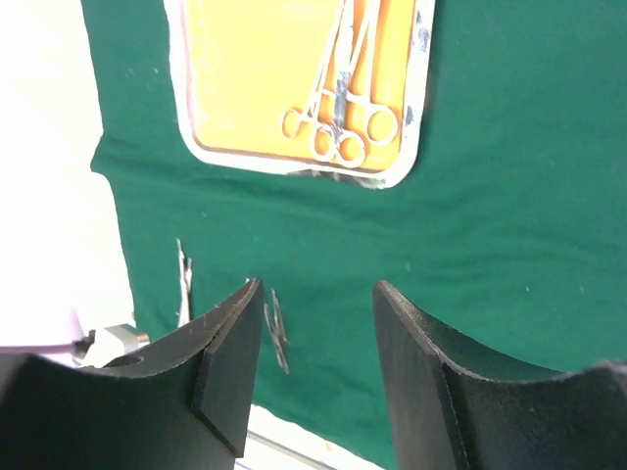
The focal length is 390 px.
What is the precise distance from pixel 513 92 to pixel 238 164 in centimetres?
25.6

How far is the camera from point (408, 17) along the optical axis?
0.274m

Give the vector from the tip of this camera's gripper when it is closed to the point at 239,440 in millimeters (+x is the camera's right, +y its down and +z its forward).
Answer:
(-21, 36, -47)

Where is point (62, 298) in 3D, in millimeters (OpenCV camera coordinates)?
(-512, 113, 753)

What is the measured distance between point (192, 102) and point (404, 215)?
0.252m

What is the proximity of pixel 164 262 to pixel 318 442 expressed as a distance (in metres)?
0.312

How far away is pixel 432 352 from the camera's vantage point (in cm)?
7.7

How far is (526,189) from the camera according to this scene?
273mm

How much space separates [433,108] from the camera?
0.287m

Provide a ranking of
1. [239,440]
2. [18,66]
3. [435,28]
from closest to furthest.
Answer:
[239,440] → [435,28] → [18,66]

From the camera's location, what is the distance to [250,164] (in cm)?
38.8

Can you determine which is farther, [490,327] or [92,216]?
[92,216]

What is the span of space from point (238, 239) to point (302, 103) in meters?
0.173

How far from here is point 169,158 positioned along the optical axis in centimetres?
44.9

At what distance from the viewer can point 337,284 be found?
0.388m

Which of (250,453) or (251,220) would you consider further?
(250,453)

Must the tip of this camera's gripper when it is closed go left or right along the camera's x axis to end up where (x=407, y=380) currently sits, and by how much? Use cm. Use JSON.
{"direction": "right", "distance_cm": 2.1}

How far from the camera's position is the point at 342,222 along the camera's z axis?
0.360 metres

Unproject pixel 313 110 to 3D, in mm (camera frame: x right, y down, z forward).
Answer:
(-6, -114, 335)

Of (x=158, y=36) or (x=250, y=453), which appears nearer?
(x=158, y=36)

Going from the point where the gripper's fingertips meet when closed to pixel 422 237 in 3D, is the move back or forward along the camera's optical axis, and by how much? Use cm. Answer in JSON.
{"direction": "forward", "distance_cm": 17.5}

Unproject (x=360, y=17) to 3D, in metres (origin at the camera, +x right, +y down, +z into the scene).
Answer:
(0.029, -0.171, 0.291)

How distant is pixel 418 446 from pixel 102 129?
553 mm

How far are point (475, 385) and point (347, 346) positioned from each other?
36.8 cm

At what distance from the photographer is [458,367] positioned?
65 millimetres

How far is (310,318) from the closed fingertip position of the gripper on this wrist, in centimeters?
28.0

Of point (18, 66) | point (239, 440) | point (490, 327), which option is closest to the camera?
point (239, 440)
